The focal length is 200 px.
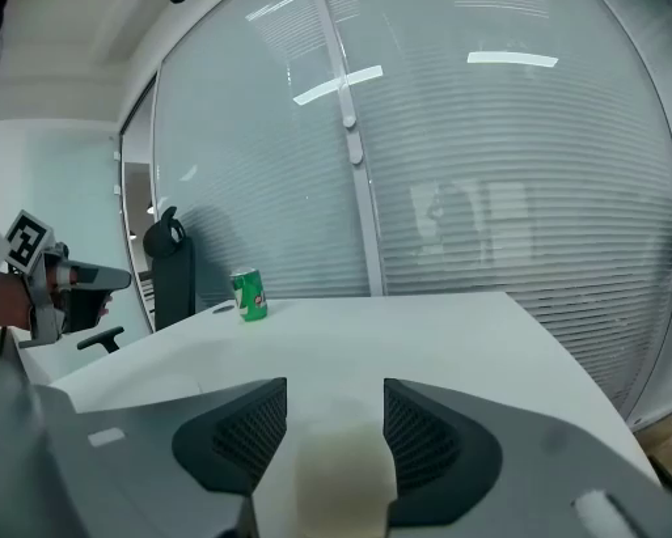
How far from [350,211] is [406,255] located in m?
0.179

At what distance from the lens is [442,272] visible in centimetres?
43.4

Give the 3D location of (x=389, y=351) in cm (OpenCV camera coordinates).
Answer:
(6.7, 10.2, 22.6)

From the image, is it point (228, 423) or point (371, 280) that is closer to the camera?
point (228, 423)

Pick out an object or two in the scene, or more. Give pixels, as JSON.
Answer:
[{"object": "bun", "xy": [346, 482]}]

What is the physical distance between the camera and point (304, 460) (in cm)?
10.5

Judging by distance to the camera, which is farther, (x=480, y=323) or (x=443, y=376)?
(x=480, y=323)

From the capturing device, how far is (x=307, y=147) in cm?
50.2

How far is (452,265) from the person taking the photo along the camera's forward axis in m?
0.421

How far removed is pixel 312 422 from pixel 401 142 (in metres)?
0.534

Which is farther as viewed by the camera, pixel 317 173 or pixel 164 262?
pixel 164 262

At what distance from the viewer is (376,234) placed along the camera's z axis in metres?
0.467

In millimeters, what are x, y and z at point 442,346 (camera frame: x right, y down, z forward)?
(130, 93, 213)

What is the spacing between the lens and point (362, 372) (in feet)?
0.646

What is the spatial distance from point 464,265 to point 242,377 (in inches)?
18.95

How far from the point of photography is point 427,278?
449mm

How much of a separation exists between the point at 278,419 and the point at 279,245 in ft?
1.835

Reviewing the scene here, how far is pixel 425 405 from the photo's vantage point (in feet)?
0.188
